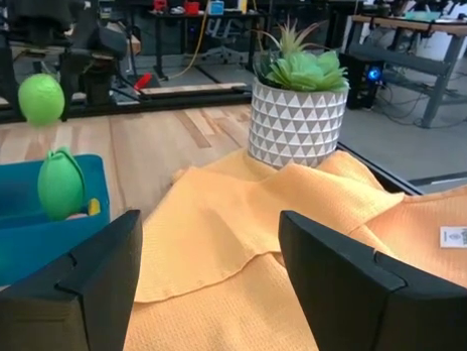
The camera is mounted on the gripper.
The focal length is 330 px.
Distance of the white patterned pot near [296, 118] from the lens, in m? 0.43 metres
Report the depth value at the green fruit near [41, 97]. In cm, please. 32 centimetres
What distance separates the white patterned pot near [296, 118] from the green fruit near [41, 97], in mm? 304 millimetres
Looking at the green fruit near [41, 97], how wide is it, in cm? 4 centimetres
